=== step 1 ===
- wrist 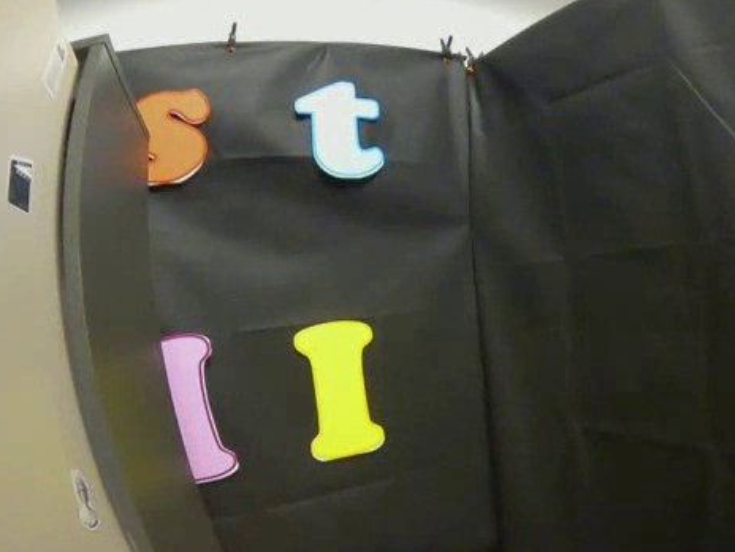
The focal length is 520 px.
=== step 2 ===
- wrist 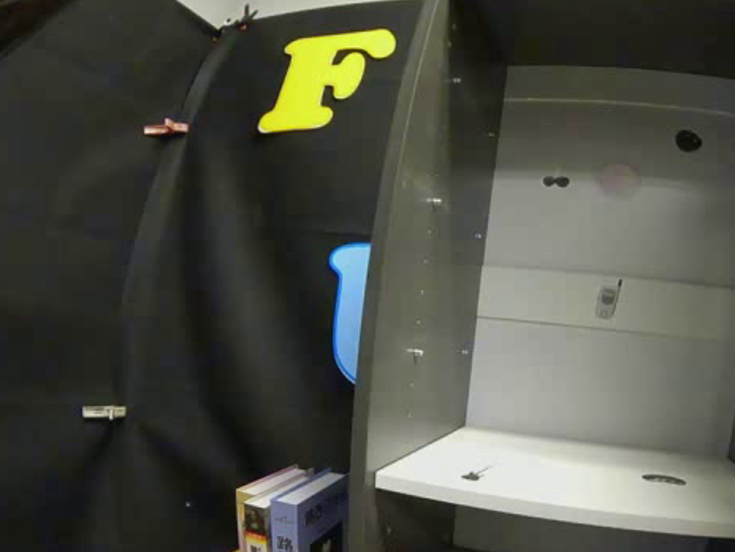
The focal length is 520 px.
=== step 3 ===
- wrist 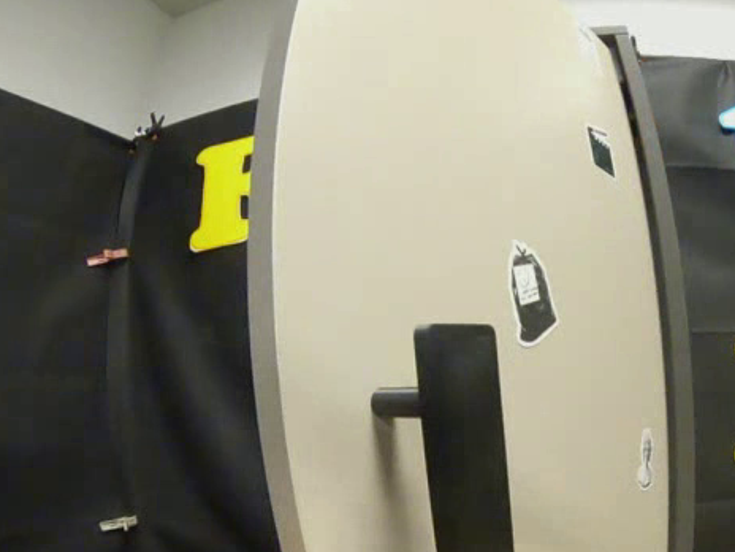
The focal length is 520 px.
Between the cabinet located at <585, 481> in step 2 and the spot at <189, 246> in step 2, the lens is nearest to the cabinet located at <585, 481> in step 2.
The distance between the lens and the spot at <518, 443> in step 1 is 96 centimeters.
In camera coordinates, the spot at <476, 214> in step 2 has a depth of 59 centimeters.
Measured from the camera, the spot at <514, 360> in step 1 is 98 centimeters away.
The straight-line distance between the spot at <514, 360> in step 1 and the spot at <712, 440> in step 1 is 46 centimeters.
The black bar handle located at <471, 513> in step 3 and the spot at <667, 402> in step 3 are 29 centimeters apart.
